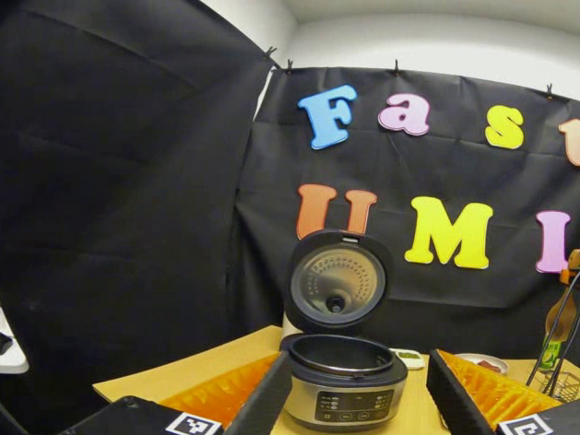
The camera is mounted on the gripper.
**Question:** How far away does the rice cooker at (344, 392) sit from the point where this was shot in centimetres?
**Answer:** approximately 34.5 cm

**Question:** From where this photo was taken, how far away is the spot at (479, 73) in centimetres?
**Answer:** approximately 109.9 cm

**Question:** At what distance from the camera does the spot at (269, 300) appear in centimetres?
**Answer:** approximately 116.2 cm

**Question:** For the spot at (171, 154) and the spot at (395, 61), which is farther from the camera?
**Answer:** the spot at (395, 61)

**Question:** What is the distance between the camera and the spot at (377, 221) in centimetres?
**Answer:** approximately 112.7 cm

